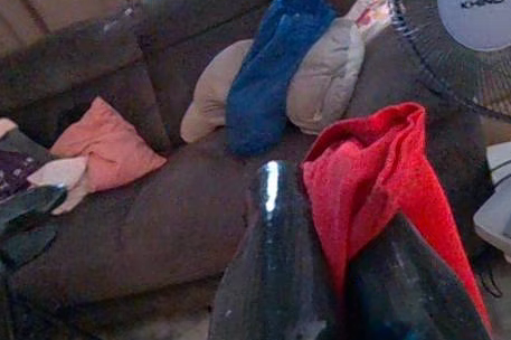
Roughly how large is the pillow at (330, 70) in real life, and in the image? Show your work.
Actual span: about 24.8 cm
Endpoints: (302, 128), (354, 23)
Span in pixels = sqrt((354 - 302)^2 + (128 - 23)^2) = 117 px
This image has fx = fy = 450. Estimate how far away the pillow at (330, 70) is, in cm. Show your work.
Depth = focal length * actual span / span in pixels = 450 * 24.8 / 117 = 95.4 cm
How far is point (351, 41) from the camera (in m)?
0.937
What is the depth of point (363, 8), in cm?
99.0
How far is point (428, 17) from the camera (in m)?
0.560
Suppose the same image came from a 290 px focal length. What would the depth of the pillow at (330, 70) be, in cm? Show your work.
Depth = focal length * actual span / span in pixels = 290 * 24.8 / 117 = 61.5 cm
